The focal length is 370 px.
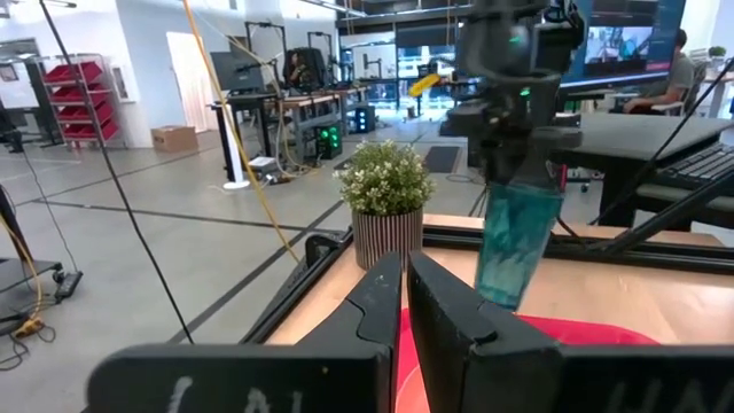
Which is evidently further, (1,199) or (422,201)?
(1,199)

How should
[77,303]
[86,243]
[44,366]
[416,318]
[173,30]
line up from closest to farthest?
1. [416,318]
2. [44,366]
3. [77,303]
4. [86,243]
5. [173,30]

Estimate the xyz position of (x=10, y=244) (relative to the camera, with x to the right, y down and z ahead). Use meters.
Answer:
(-2.639, 0.256, 2.699)

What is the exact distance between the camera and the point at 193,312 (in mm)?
2098

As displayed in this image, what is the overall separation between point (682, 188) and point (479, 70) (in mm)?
742

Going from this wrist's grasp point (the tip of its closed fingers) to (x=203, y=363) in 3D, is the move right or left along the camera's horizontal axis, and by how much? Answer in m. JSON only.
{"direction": "left", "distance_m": 0.026}

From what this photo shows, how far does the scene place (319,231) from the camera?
10.064 ft

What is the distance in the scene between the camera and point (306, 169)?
15.948 feet

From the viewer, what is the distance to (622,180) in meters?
0.894

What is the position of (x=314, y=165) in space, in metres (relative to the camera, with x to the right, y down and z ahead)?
(-0.747, -0.598, 5.025)

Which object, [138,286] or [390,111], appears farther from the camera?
[390,111]

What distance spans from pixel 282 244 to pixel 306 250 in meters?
2.122

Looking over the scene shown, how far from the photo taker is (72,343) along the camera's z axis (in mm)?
1895

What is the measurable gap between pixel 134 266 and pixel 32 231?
1499 mm

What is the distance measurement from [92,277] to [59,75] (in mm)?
4599

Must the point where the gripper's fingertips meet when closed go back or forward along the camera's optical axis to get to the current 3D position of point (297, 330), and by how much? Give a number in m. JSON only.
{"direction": "forward", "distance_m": 0.444}

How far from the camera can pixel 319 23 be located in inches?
233.04

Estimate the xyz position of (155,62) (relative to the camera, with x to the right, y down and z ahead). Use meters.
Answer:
(-3.428, -2.355, 5.870)

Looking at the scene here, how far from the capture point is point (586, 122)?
4.106ft

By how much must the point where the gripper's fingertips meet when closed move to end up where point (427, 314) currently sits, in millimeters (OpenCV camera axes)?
(3, 5, -26)

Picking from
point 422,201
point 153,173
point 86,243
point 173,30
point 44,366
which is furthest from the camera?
point 173,30

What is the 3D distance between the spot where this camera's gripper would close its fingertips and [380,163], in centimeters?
52.9

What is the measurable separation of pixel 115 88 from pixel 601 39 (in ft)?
22.560

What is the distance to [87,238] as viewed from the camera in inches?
123.41

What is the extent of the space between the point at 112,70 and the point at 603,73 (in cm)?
685.0

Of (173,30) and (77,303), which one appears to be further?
(173,30)

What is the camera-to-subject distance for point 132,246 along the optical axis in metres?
2.953
